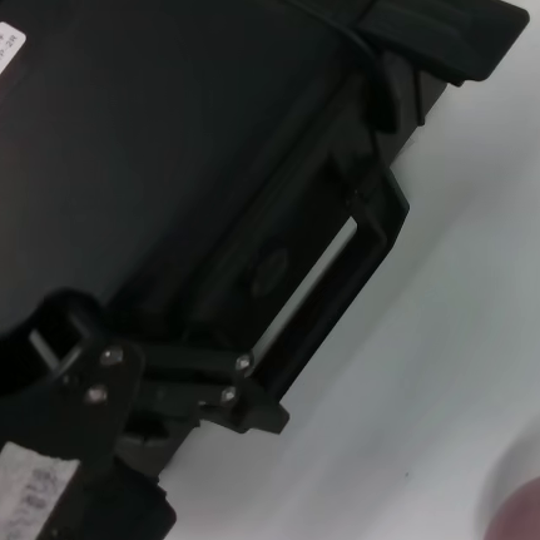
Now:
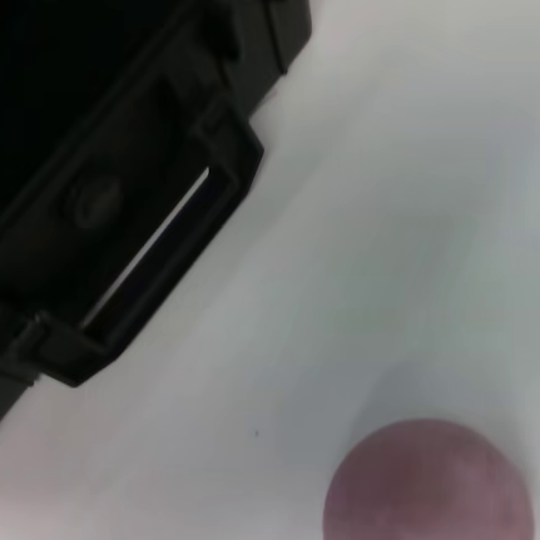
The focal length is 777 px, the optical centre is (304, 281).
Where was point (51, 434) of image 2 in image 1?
[216, 466]
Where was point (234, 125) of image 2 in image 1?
[386, 190]
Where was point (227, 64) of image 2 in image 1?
[379, 135]
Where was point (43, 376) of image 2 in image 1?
[206, 413]
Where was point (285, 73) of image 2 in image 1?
[422, 124]
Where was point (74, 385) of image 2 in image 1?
[240, 431]
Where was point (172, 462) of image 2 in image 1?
[326, 496]
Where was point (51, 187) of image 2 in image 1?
[235, 266]
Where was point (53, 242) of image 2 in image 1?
[229, 308]
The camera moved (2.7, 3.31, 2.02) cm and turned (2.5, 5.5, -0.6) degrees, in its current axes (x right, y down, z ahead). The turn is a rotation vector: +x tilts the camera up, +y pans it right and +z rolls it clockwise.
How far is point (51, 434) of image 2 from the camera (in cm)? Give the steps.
Same point in image 1: (216, 466)
Lens distortion: small
Corrected for the turn = (216, 466) rotated by (-2.5, -5.5, 0.6) degrees = (136, 504)
Shift in x = 136 - 51 = 85 px
Pixels from centre = 136 - 304 = -168 px
Depth = (focal length * move right - pixels from centre * move ahead) / shift = (777 * 2.7 - (-168) * 2.02) / 85 = (2097.9 - (-339.36)) / 85 = 2437.26 / 85 = 28.7 cm
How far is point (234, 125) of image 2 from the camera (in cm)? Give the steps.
Same point in image 1: (386, 190)
Lens distortion: small
Corrected for the turn = (386, 190) rotated by (-2.5, -5.5, 0.6) degrees = (312, 225)
Shift in y = 225 - 125 = 100 px
Pixels from centre = 225 - 281 = -56 px
Depth = (focal length * move down - pixels from centre * move ahead) / shift = (777 * 3.31 - (-56) * 2.02) / 100 = (2571.87 - (-113.12)) / 100 = 2684.99 / 100 = 26.8 cm
